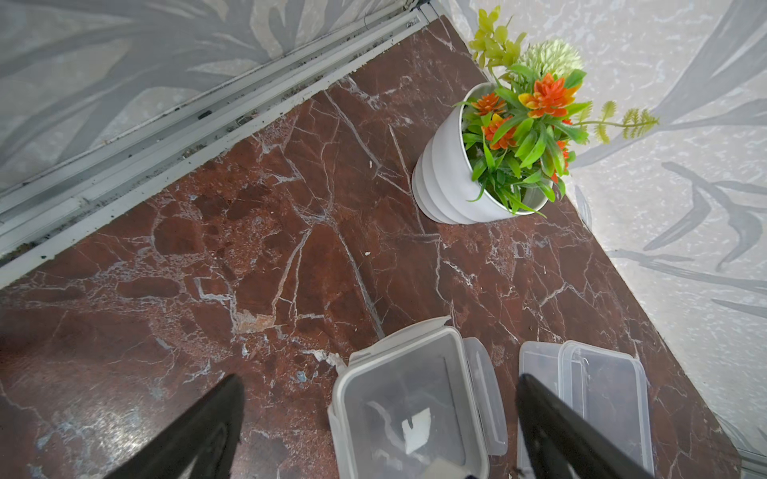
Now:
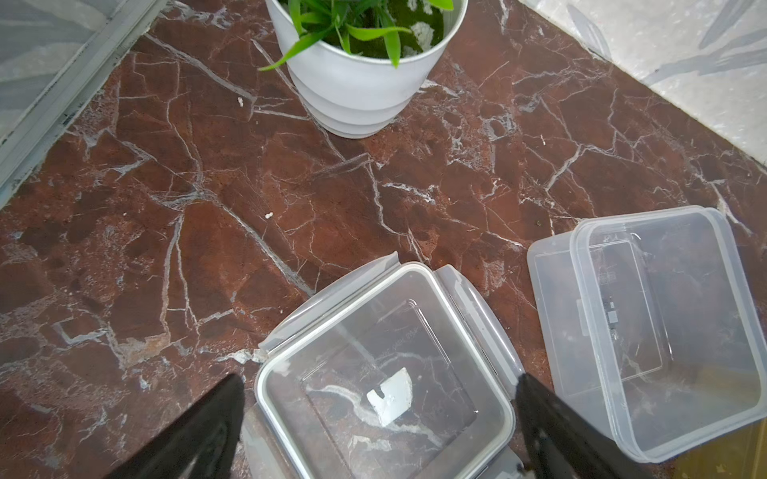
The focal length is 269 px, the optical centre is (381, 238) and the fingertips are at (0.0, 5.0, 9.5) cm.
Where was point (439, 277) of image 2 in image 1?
[465, 344]
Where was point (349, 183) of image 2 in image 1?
[423, 251]
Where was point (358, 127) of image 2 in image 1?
[443, 216]
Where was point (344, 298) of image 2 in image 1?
[407, 339]
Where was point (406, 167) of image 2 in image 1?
[460, 254]
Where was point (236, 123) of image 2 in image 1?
[364, 178]
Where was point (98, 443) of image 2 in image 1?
[196, 389]
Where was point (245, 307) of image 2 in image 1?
[332, 316]
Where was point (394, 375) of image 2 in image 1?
[421, 412]
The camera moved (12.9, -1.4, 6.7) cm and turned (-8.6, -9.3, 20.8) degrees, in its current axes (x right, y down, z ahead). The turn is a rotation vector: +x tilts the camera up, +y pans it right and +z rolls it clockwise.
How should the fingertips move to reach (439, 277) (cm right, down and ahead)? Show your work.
Match in image 1: (465, 344)
Lens distortion: small
With the camera's turn undone = (465, 344) rotated by (8.6, 9.3, -20.8) degrees = (538, 261)
Parallax in x = 538 - 439 = 99 px
Pixels from centre = 538 - 381 = 157 px
Depth = (focal length * move right - pixels from centre * move ahead) / parallax = (269 * 12.9 - 157 * 6.7) / 99 = (3470.1 - 1051.9) / 99 = 2418.2 / 99 = 24.4 cm
Right of the camera ≈ 5.2 cm
Down from the camera ≈ 3.4 cm
Offset = (right, down, depth) - fingertips = (5.2, 3.4, 24.4) - (0.0, 5.0, 9.5) = (5.2, -1.6, 14.9) cm
Between the fingers? no
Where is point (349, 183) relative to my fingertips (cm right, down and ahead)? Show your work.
Match in image 1: (423, 251)
Lens distortion: small
With the camera's turn undone = (423, 251) rotated by (8.6, 9.3, -20.8) degrees = (463, 186)
Parallax in x = 463 - 349 = 114 px
Pixels from centre = 463 - 381 = 82 px
Depth = (focal length * move right - pixels from centre * move ahead) / parallax = (269 * 12.9 - 82 * 6.7) / 114 = (3470.1 - 549.4) / 114 = 2920.7 / 114 = 25.6 cm
Right of the camera ≈ -3.0 cm
Down from the camera ≈ -4.8 cm
Offset = (right, down, depth) - fingertips = (-3.0, -4.8, 25.6) - (0.0, 5.0, 9.5) = (-3.0, -9.8, 16.1) cm
Between the fingers? no
